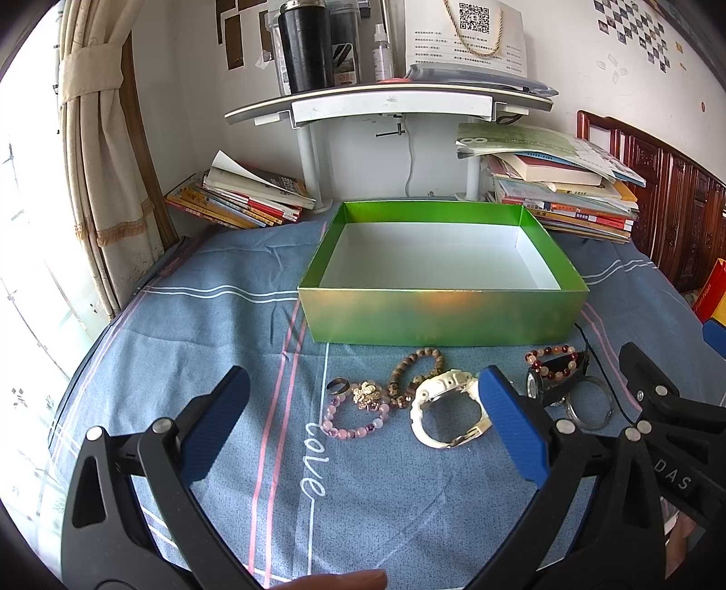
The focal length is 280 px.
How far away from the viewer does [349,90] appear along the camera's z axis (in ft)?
0.889

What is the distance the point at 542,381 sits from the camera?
0.185m

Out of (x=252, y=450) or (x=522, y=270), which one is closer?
(x=252, y=450)

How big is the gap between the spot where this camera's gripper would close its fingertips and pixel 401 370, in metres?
0.126

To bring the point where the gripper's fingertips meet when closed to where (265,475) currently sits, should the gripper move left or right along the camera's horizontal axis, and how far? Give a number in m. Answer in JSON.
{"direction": "left", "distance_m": 0.076}

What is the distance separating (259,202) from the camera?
1.614 feet

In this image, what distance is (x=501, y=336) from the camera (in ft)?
0.805

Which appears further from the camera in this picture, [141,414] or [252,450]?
[141,414]

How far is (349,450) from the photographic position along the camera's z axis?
191mm

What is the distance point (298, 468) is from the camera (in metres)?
0.179

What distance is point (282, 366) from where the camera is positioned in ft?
0.866

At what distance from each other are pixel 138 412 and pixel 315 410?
0.211 meters

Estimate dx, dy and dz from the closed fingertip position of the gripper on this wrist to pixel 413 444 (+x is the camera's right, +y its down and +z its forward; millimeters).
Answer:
(40, 87, 60)

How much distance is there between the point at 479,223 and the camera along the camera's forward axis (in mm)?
384

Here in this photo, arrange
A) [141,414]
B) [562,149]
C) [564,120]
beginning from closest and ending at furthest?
[141,414] → [562,149] → [564,120]

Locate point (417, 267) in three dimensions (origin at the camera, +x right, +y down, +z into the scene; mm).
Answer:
(74, -27, 369)

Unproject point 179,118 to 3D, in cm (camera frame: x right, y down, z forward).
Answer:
(-43.4, -40.1, 46.3)

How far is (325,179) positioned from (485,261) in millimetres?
418

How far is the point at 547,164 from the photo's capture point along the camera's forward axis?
32.7 centimetres

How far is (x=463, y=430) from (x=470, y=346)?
9.1 centimetres

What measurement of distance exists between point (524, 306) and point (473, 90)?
0.255 meters

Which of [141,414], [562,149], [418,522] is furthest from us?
[562,149]

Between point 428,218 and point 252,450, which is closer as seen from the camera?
point 252,450

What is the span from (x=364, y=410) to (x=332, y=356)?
0.227ft

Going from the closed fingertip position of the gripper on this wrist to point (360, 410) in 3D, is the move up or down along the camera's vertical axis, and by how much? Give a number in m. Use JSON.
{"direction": "down", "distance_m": 0.069}

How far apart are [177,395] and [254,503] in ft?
0.491

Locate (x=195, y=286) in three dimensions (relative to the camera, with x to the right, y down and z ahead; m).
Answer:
(-0.269, -0.002, 0.394)
